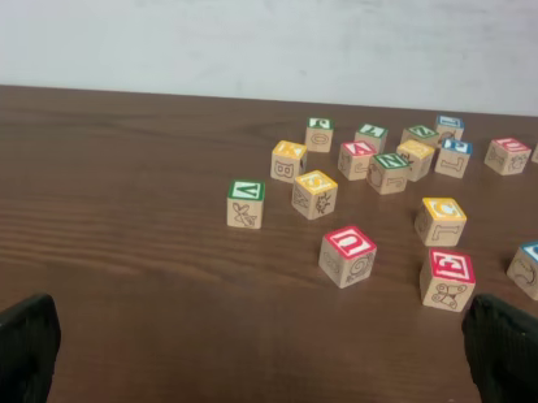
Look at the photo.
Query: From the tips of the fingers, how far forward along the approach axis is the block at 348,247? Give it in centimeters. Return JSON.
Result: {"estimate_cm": 18.6}
